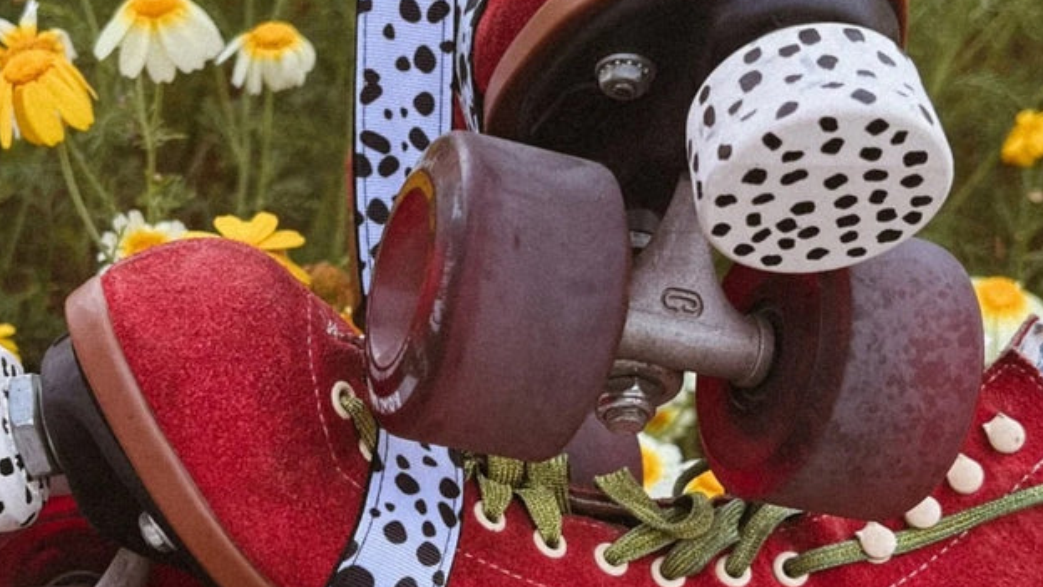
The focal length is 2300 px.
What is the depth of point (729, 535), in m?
0.504
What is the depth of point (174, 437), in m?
0.448
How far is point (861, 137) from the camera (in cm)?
39.4
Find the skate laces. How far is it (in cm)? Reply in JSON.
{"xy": [714, 517], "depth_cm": 50.5}
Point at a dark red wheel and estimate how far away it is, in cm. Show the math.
Pixel: (498, 296)
Edges: (462, 449), (532, 148)
Size in the image = √((532 - 462)² + (449 - 148)²) = 309 px
True size ≈ 5.5 cm
Distance from the camera = focal length · true size / size in the image = 2300 · 5.5 / 309 = 40.9 cm
